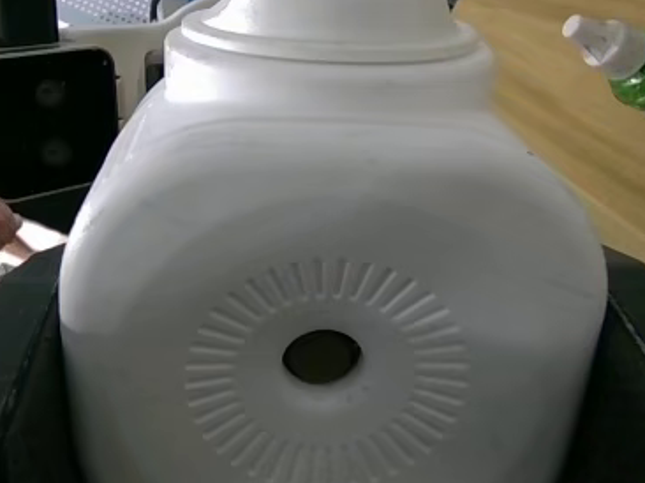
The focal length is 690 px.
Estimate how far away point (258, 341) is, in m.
0.071
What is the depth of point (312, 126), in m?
0.067
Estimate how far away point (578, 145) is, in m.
0.461
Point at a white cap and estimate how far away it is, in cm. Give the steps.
Location: (615, 46)
Edge pixels: (564, 23), (643, 63)
Size in pixels = sqrt((643 - 564)**2 + (63 - 23)**2) = 89 px
Real size ~ 4.7 cm
Depth = focal length * real size / size in pixels = 690 * 4.7 / 89 = 36.4 cm
